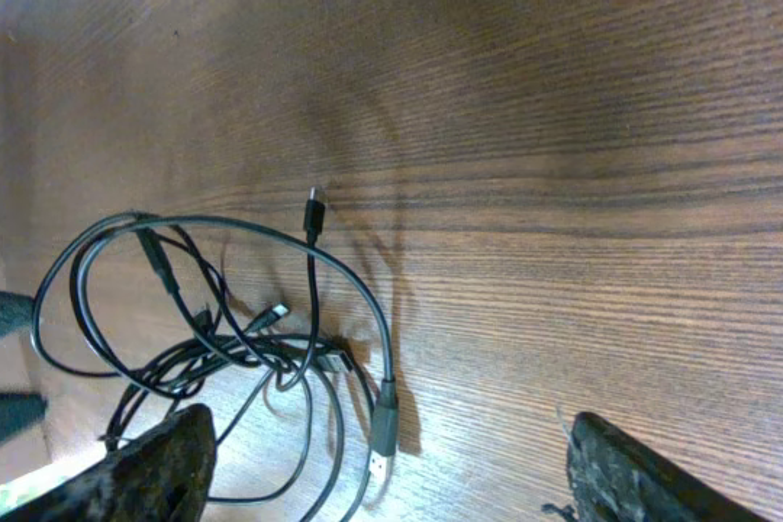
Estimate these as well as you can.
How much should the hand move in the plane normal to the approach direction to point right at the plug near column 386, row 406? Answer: 0.6 centimeters to the left, 9.5 centimeters down
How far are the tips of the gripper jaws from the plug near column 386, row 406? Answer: approx. 14.8 centimeters
